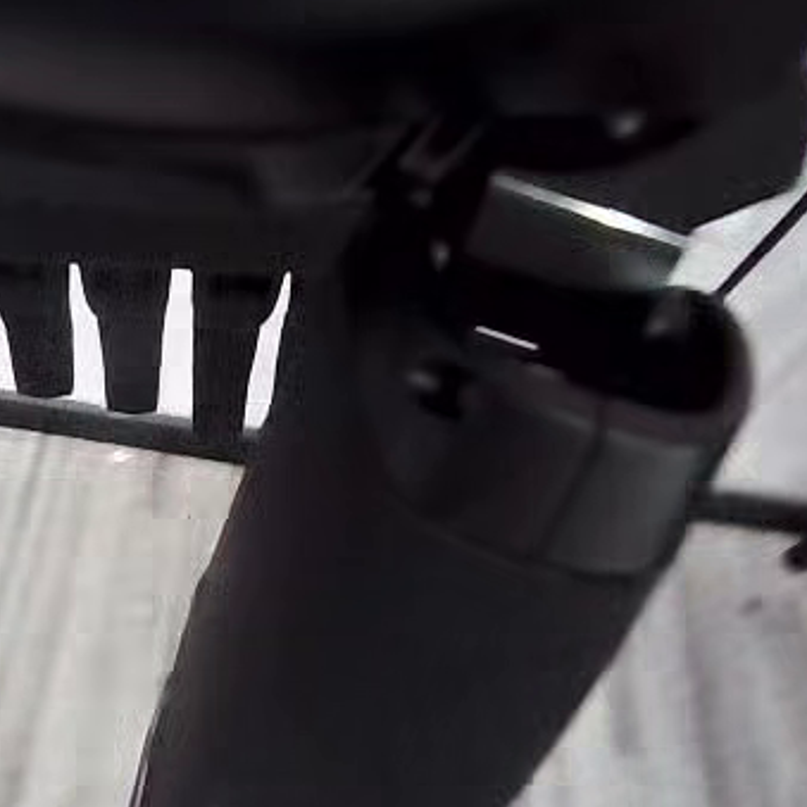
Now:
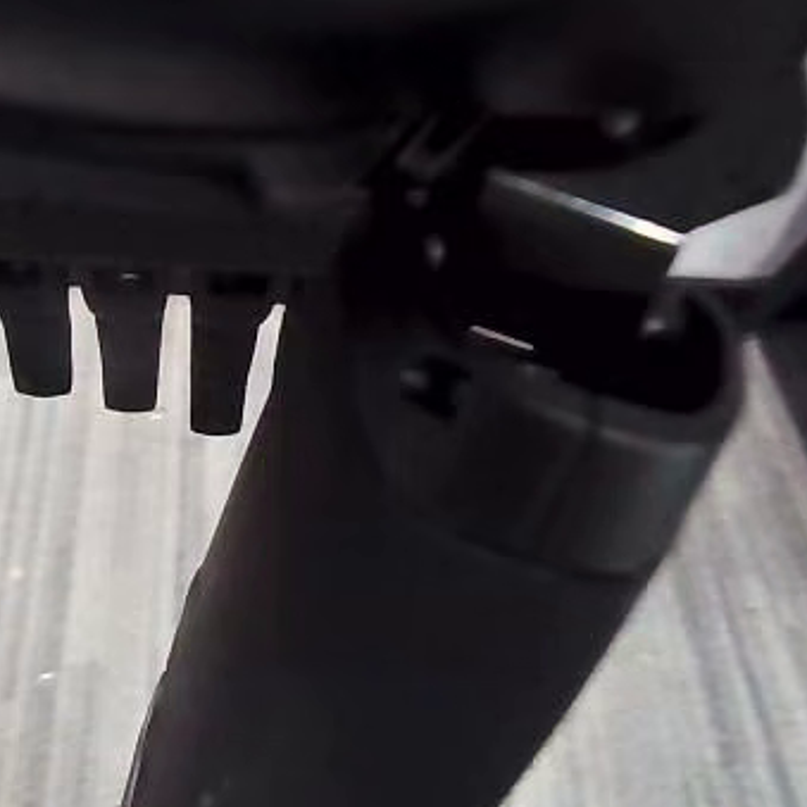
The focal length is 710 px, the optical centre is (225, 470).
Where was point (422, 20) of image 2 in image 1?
on the gripper
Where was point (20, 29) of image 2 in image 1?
on the gripper
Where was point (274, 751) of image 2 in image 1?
on the gripper
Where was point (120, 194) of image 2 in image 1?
on the gripper
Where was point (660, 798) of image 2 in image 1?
out of view
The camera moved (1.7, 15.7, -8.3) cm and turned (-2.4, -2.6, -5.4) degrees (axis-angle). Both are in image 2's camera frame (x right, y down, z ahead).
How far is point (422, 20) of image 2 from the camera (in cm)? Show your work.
Same point in image 1: it moves with the camera, so can't triangulate
Depth by eye ≈ 4.5 cm
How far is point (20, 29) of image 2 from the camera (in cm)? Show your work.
Same point in image 1: it moves with the camera, so can't triangulate
Depth by eye ≈ 4.7 cm
